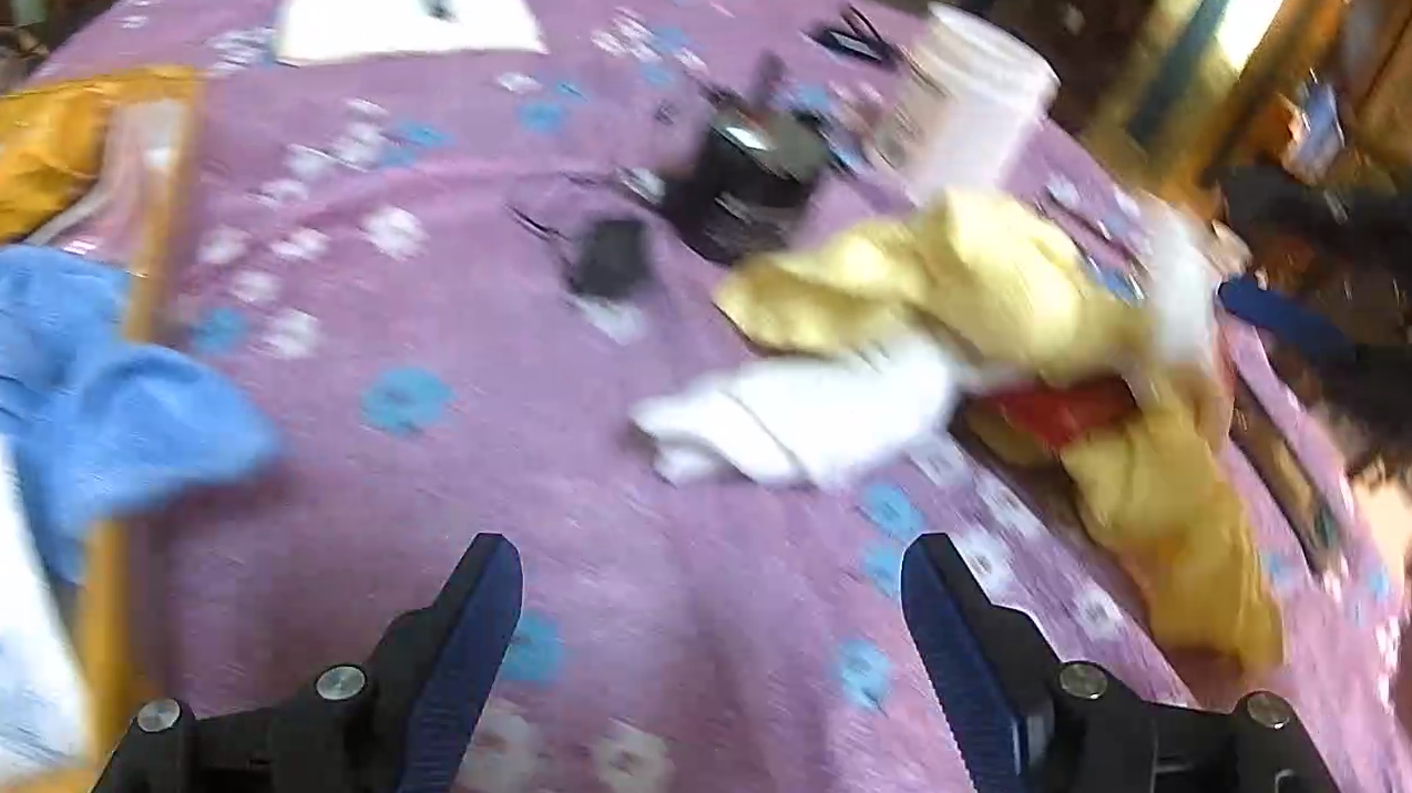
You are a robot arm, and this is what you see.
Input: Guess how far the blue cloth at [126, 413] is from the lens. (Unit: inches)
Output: Somewhere near 4.5 in.
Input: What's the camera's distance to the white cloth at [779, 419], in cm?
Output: Its depth is about 20.4 cm.
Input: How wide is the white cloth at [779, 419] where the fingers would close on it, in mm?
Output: It's about 43 mm across.
